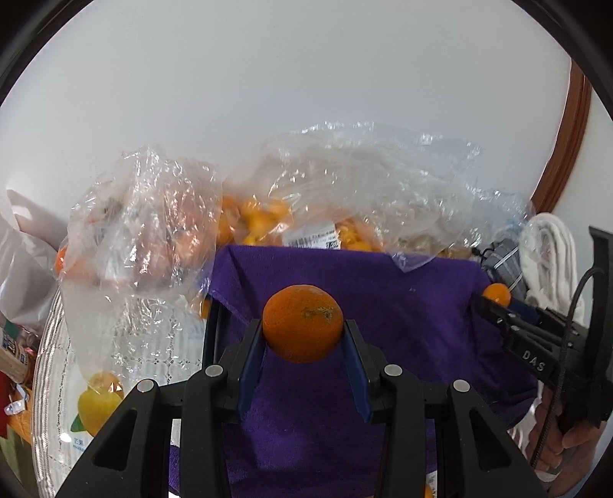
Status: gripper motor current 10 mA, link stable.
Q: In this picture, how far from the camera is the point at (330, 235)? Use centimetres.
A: 24.0 centimeters
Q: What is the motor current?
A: 10 mA
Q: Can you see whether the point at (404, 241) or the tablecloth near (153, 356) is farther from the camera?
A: the point at (404, 241)
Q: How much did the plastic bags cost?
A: Can't tell from the photo.
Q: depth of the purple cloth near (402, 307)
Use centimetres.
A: 23.1 centimeters
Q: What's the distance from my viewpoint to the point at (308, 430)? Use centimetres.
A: 13.9 centimeters
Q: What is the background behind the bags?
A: A plain, pale wall.
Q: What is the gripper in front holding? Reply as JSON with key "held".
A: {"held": "orange fruit"}
